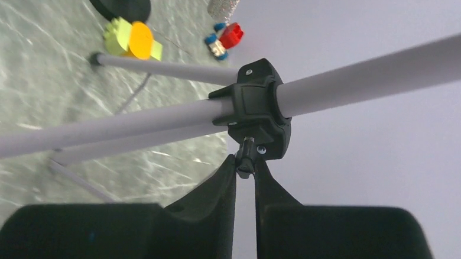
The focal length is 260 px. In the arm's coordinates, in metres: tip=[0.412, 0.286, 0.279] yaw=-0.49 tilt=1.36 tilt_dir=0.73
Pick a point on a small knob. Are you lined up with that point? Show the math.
Small knob: at (246, 154)
Going straight down, the gripper lands at: (39, 183)
Offset right in the picture: about -0.009 m, after correcting for the viewing angle (in raw pixels, the point is right of the landing spot)
Offset up in the picture: about 0.003 m
Picture right, in the arm's axes = (cos(yaw), sin(yaw)) = (cos(-0.49), sin(-0.49)) = (0.882, -0.471)
Picture up, in the arm's axes = (-sin(yaw), cos(yaw)) = (0.471, 0.882)
Move = offset right * picture right + offset up * picture up = -0.009 * (0.882, -0.471) + 0.003 * (0.471, 0.882) = (-0.007, 0.007) m
New position = tip + move = (0.412, 0.286) + (-0.007, 0.007) = (0.405, 0.293) m
Length of the move = sqrt((-0.007)^2 + 0.007^2) = 0.010 m
Lined up (within 0.02 m)? 0.010 < 0.02, so yes
